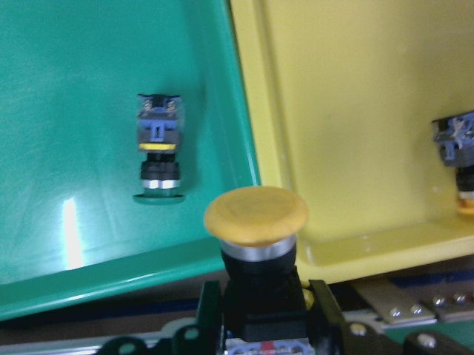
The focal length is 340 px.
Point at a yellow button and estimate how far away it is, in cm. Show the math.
Pixel: (255, 216)
Edges: (204, 216), (307, 216)
Apparent span = 307 - 204 = 103 px
Real span ≈ 3.9 cm
Distance from the camera = focal length * real span / apparent span = 340 * 3.9 / 103 = 12.9 cm
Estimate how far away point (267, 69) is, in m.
0.259
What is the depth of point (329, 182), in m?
0.280
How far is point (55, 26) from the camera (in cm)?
26.0
